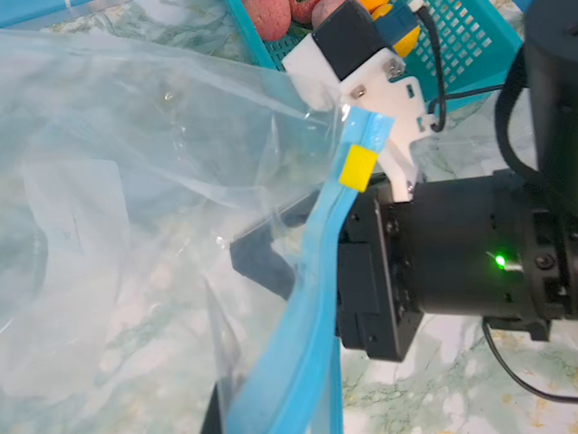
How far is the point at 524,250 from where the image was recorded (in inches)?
6.48

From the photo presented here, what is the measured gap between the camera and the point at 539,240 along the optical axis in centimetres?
16.5

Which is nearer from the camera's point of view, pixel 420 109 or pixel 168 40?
pixel 420 109

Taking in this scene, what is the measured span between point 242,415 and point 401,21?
17.9 centimetres

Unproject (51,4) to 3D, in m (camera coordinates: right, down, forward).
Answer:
(-0.312, -0.261, 0.477)

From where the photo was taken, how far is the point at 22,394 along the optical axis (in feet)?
1.086

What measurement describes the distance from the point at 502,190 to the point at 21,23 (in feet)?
1.848

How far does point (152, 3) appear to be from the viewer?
1.659 ft

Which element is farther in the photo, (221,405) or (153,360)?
(153,360)

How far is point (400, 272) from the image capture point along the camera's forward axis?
0.184 metres

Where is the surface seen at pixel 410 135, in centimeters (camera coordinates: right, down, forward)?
(5.7, -3.8, 20.6)

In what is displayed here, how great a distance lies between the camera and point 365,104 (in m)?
0.200

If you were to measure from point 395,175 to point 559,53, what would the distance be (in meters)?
0.093

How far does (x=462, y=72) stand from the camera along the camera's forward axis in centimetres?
49.4

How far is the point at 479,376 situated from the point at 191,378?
0.269 meters

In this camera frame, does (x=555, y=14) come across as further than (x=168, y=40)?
No

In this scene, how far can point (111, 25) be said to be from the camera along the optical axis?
0.482m
